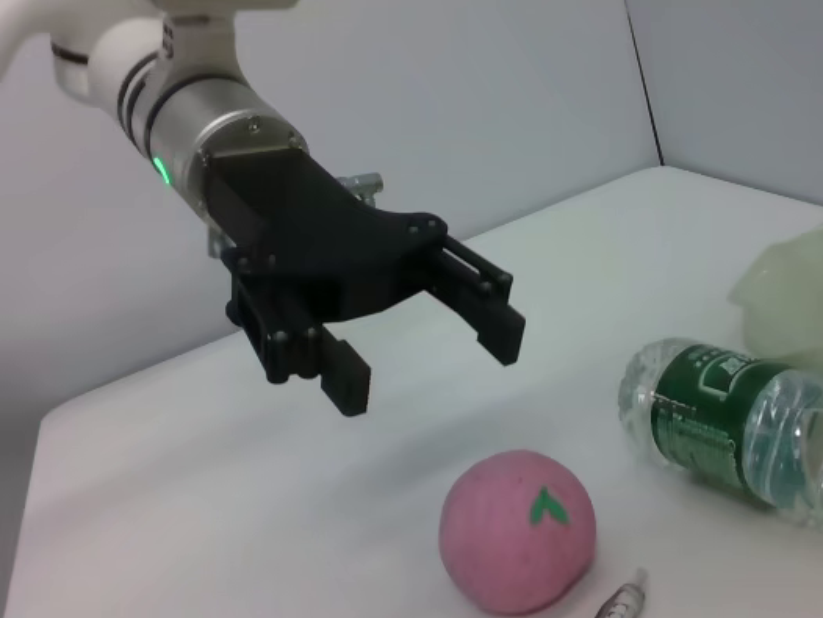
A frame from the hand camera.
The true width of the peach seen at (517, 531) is 6.8 cm.
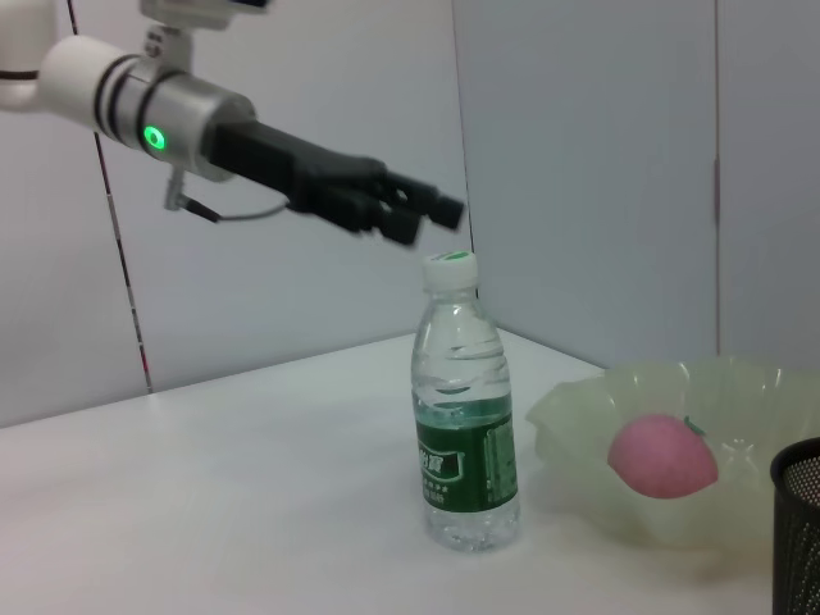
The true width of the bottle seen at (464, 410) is 5.8 cm.
